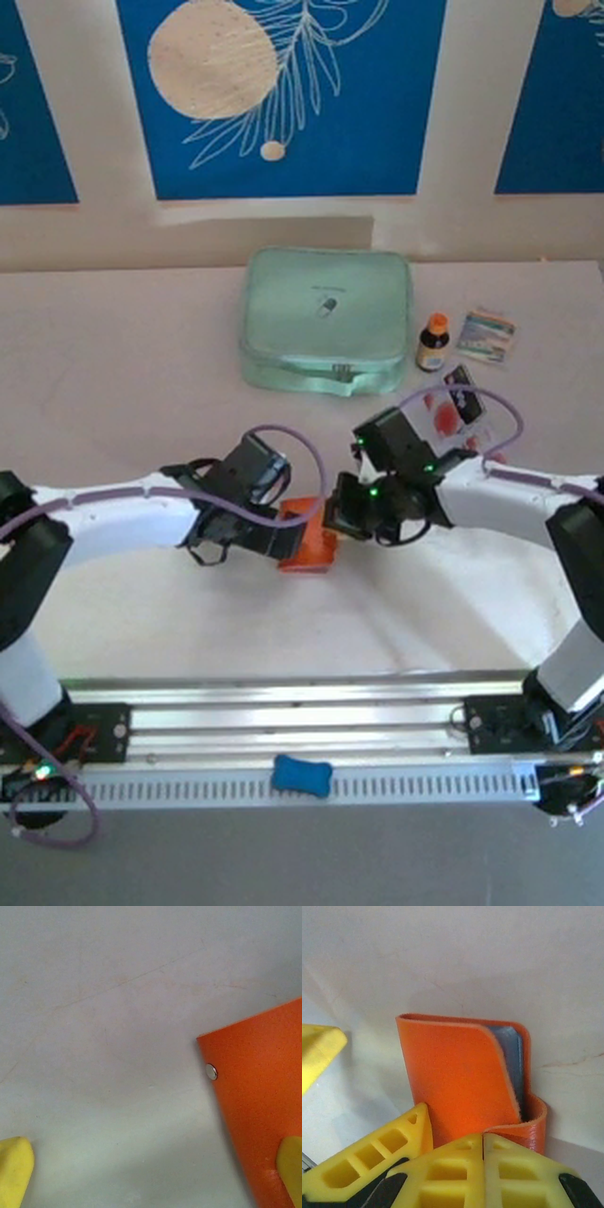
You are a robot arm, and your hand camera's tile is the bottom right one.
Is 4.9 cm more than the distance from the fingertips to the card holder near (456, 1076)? yes
